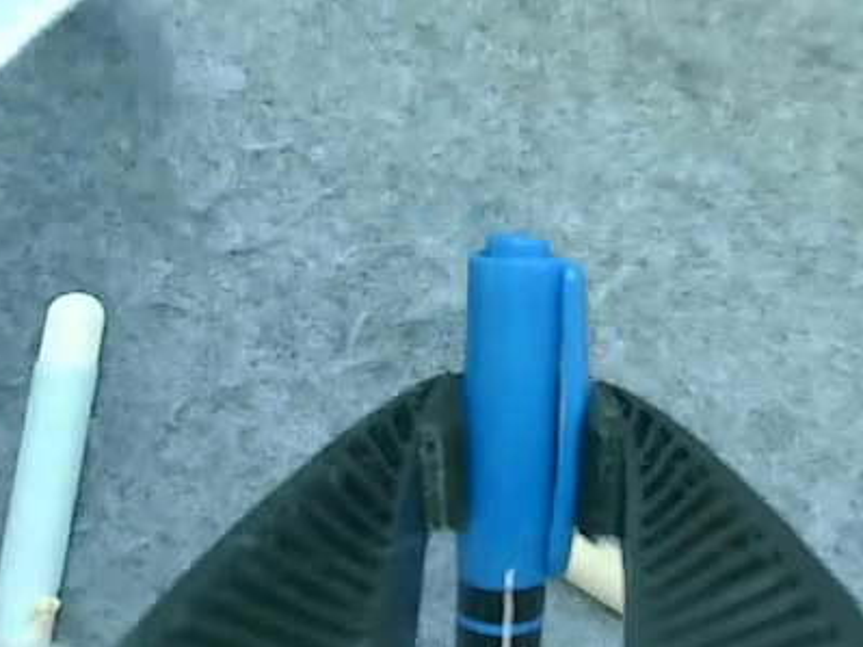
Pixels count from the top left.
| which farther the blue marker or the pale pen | The pale pen |
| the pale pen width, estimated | 1.4 centimeters |
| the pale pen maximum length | 7.5 centimeters |
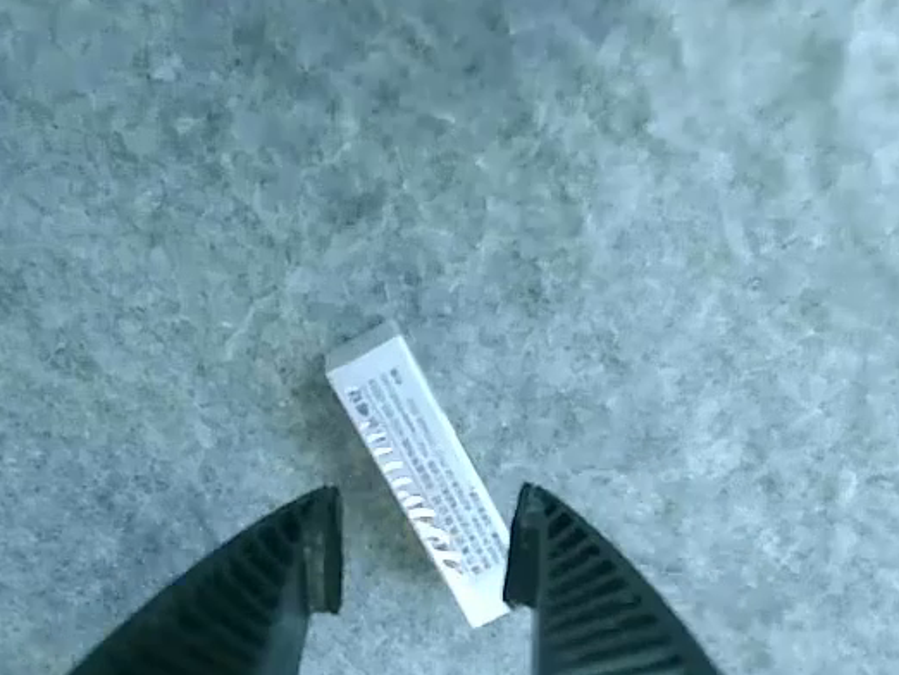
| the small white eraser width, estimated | 1.5 centimeters |
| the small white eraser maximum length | 6.1 centimeters |
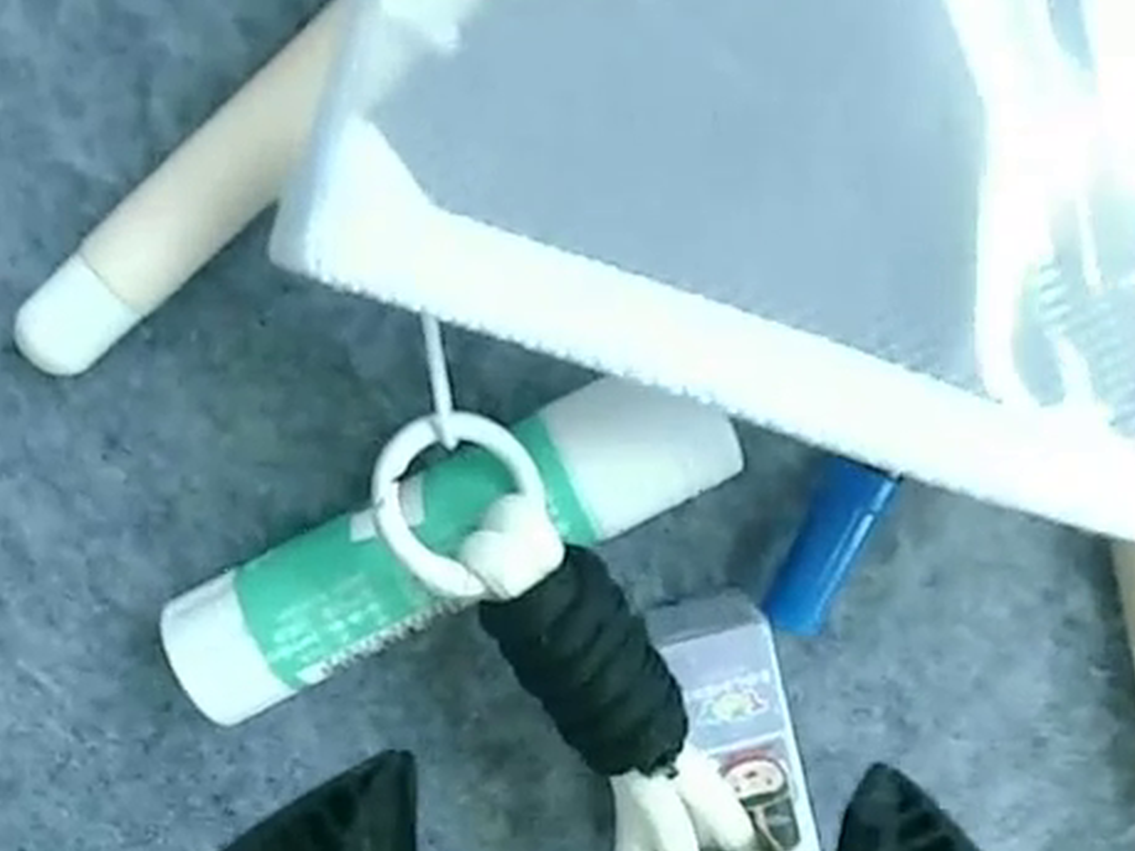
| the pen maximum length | 5.3 centimeters |
